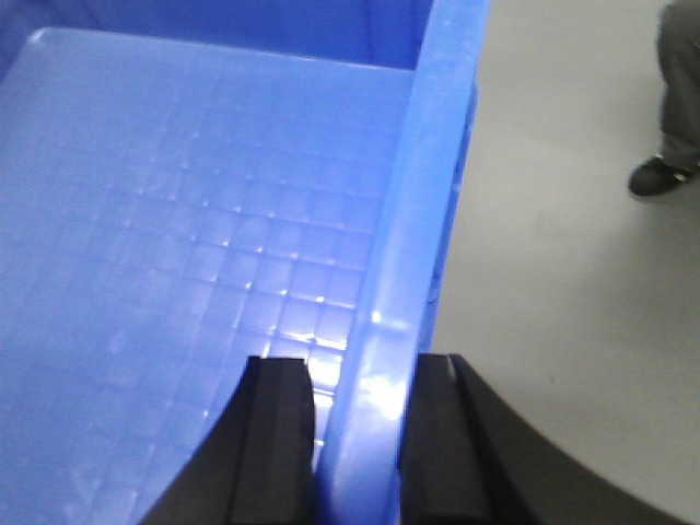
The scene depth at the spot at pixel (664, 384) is 112.6 centimeters.
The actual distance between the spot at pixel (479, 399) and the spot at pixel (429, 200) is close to 9.7 centimeters.
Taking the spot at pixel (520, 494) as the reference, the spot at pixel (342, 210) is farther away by 24.2 centimeters.
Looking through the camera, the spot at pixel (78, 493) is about 26.0 centimeters away.
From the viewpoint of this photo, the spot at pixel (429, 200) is 17.9 centimeters away.
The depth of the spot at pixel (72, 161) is 33.6 centimeters.
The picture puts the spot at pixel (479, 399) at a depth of 9.1 centimeters.
